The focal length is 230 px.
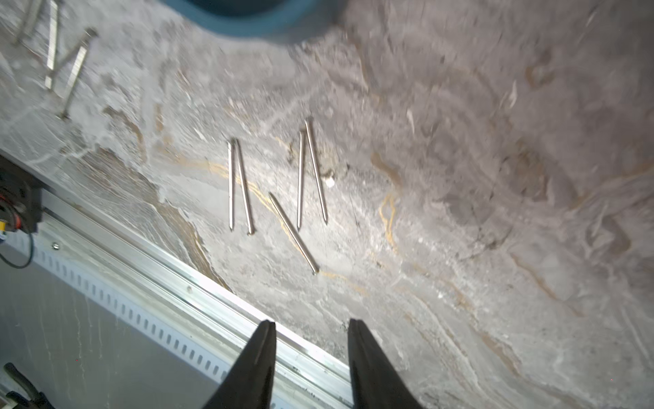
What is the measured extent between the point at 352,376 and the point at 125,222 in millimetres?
262

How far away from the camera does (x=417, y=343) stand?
19.7cm

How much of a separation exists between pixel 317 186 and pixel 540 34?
0.486ft

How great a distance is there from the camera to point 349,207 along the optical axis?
17.5 cm

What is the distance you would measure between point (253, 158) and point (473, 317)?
20.8 centimetres

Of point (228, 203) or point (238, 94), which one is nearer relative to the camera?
point (238, 94)

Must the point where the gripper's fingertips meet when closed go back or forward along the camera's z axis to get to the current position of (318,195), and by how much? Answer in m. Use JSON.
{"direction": "forward", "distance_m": 0.083}

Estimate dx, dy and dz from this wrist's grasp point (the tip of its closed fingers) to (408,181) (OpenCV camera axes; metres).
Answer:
(0.063, -0.065, 0.064)

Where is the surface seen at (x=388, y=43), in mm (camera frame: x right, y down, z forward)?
(43, -90, 139)

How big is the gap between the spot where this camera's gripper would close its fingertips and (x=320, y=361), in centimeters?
16.6

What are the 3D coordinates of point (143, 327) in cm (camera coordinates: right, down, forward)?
(-21.3, 14.2, 28.0)

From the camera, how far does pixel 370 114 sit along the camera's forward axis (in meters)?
0.152

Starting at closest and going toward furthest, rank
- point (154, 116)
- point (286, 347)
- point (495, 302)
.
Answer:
point (495, 302), point (154, 116), point (286, 347)

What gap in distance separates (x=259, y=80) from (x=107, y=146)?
0.164 metres

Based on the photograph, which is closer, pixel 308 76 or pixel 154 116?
pixel 308 76

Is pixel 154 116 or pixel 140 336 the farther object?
pixel 140 336

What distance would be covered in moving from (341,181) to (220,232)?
0.398 feet

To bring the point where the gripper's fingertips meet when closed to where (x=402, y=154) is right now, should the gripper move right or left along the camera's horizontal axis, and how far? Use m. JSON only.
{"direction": "right", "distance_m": 0.057}

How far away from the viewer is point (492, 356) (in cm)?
18.4

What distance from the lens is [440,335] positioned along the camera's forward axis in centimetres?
18.9

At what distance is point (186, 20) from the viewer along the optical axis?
162 millimetres

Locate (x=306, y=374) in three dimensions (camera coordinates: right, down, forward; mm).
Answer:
(-12, 167, 240)

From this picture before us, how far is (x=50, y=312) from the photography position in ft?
1.049

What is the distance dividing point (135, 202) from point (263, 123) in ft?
0.517

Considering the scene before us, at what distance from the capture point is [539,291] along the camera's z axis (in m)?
0.161

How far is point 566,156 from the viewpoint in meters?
0.135

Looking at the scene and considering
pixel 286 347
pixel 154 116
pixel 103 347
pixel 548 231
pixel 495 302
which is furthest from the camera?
pixel 103 347
